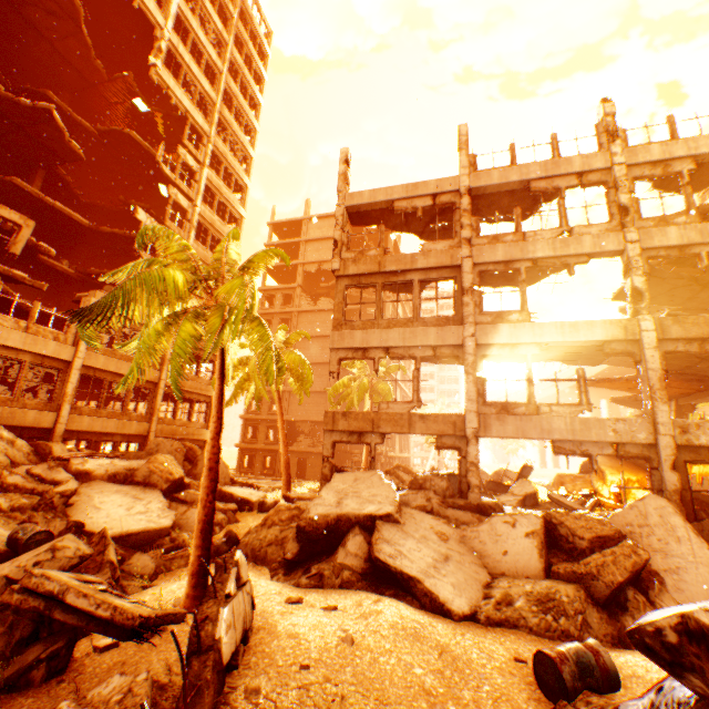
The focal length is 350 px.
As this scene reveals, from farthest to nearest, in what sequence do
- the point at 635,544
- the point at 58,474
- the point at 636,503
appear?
the point at 58,474, the point at 636,503, the point at 635,544

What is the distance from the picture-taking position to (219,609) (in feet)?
14.3

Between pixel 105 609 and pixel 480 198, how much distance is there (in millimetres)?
15866

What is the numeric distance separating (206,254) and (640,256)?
79.4ft

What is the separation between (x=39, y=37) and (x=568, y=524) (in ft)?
110

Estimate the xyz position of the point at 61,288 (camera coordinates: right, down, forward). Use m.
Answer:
(-19.75, -4.44, 23.89)

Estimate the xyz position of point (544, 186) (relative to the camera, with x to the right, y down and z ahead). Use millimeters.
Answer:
(6833, -6036, 12750)

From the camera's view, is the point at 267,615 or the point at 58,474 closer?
the point at 267,615

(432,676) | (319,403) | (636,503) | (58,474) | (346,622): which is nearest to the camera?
(432,676)

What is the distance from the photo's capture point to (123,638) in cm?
479

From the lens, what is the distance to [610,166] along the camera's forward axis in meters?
12.2

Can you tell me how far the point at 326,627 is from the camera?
534cm

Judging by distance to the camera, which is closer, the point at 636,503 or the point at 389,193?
the point at 636,503

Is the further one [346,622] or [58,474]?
[58,474]

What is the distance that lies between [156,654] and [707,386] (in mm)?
21335

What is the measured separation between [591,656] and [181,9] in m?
35.4

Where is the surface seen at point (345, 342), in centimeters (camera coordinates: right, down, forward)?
(-35, -43, 1319)

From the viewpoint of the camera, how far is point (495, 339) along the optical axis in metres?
11.7

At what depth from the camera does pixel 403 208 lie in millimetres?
14172

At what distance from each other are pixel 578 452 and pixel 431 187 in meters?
10.7

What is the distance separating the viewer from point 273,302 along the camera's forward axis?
4591 cm

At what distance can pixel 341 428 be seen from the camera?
12344 mm

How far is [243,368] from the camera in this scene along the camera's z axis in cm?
2348
